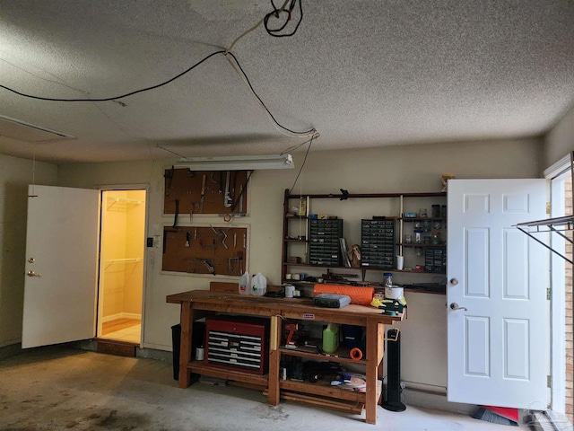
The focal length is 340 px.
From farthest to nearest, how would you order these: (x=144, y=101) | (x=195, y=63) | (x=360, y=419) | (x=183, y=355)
(x=183, y=355) → (x=360, y=419) → (x=144, y=101) → (x=195, y=63)

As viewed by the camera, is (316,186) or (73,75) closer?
(73,75)

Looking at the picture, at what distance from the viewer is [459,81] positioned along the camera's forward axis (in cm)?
202

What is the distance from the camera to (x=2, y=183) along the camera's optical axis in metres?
4.26

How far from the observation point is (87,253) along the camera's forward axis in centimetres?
460

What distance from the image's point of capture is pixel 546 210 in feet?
9.65

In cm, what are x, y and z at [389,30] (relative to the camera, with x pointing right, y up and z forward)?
(46, 83, 152)

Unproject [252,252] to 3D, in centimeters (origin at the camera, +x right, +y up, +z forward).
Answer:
(-41, -44, 399)

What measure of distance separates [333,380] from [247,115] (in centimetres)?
252

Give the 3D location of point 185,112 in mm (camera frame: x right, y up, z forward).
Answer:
(-800, 807, 2656)

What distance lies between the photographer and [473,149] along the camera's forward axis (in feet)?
10.8

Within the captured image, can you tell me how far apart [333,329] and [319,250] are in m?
0.81

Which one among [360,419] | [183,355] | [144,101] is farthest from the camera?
[183,355]

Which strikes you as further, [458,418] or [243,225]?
[243,225]

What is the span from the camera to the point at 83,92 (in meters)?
2.29

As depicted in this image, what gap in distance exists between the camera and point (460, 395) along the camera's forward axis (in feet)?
9.88

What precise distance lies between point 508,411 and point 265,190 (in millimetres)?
3159

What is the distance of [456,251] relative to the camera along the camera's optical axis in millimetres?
3080

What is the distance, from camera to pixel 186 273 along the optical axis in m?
4.21

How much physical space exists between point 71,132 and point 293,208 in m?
2.35

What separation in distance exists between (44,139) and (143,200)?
2693mm

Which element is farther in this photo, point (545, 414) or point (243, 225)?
point (243, 225)

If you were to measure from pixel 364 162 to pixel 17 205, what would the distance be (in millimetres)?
4465
